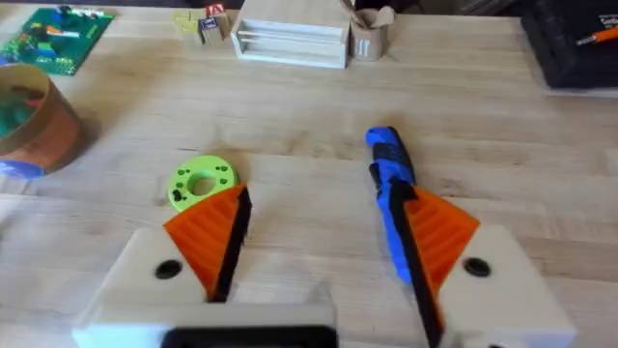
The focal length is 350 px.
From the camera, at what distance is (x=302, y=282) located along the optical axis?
41.4 centimetres

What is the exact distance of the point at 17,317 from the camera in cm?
40.9

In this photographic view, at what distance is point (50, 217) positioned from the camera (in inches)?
18.48

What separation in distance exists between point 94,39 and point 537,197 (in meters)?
0.758

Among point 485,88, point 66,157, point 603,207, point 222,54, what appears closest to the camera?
point 603,207

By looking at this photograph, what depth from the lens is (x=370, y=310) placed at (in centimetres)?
39.6

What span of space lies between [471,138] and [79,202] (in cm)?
54.9

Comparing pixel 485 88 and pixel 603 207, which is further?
pixel 485 88

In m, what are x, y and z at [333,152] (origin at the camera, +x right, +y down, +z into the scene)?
(0.029, -0.024, 0.500)

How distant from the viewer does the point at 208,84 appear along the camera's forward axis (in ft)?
1.885

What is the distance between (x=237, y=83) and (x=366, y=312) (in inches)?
15.47

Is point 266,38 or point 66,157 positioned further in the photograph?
point 266,38

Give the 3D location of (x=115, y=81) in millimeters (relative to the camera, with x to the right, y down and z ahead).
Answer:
(-329, -146, 589)

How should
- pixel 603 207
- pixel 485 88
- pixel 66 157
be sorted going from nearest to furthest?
pixel 603 207 < pixel 66 157 < pixel 485 88

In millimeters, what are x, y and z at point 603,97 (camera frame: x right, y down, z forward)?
(432, -108, 527)

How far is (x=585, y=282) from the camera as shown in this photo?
0.401 metres

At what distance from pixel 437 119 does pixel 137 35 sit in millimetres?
545

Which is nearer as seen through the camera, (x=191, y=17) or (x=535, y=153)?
(x=535, y=153)

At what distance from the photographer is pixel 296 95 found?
21.86 inches

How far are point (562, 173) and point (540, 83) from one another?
15.8 centimetres

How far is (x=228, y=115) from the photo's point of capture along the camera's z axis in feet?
1.777

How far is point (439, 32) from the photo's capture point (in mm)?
609

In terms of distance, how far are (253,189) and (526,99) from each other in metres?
0.427
